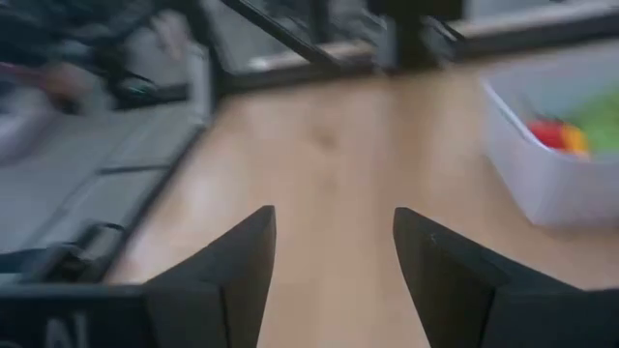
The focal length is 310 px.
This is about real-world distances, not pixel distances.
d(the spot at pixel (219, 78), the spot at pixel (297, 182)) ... 340 millimeters
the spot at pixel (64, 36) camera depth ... 519 millimeters
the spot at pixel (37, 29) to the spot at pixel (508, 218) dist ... 699 millimeters
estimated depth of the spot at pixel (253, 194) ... 384 millimeters
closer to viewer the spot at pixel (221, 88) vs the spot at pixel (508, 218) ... the spot at pixel (508, 218)
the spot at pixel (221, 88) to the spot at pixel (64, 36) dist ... 263 millimeters
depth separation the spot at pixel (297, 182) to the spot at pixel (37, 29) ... 111 millimeters
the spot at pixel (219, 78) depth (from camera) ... 612 millimeters
